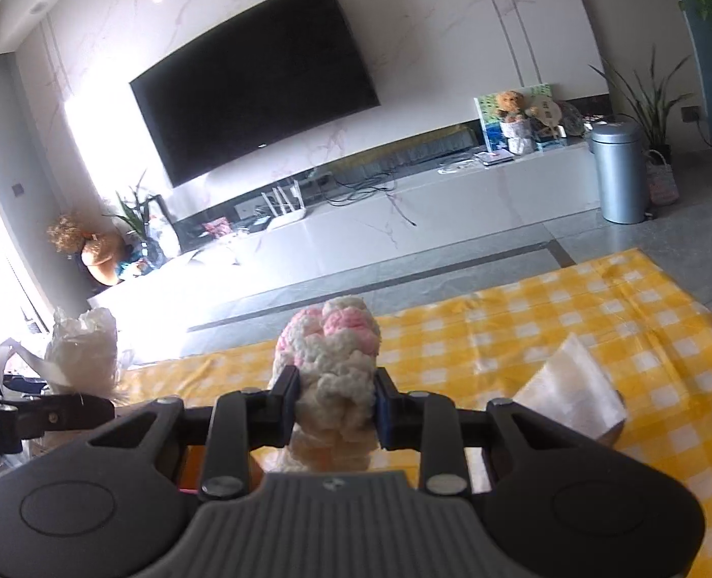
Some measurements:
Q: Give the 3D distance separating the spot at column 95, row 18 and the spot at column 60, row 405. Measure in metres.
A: Just about 2.61 m.
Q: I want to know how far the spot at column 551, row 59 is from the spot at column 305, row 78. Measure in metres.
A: Straight line: 1.20 m.
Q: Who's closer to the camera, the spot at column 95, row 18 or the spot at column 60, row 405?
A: That would be the spot at column 60, row 405.
